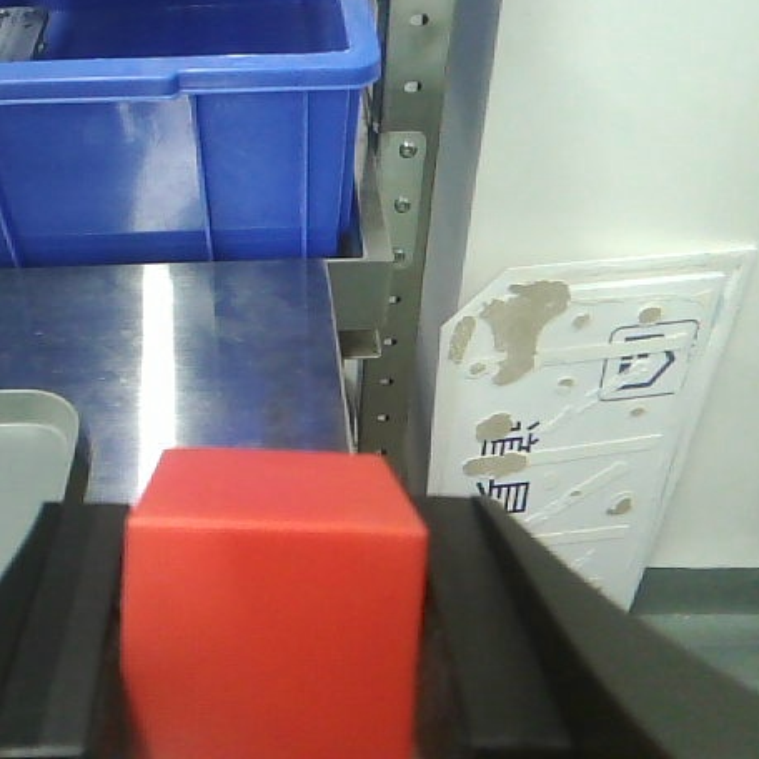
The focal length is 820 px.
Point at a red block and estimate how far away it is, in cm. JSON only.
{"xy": [273, 568], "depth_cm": 8.7}
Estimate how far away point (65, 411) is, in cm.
42.5
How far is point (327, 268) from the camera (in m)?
0.555
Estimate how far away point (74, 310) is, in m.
0.525
